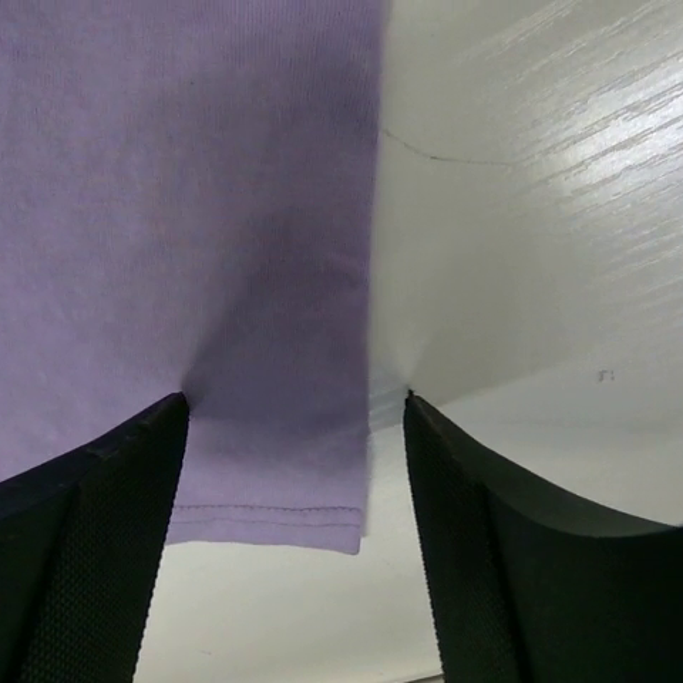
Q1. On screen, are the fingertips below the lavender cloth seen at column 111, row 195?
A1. Yes.

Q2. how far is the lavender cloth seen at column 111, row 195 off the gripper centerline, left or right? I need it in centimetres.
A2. 3.9 cm to the left to line up with the lavender cloth seen at column 111, row 195.

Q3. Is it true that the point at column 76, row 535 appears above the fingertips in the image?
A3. No.

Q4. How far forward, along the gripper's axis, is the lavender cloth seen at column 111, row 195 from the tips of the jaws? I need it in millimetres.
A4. 20 mm or so.

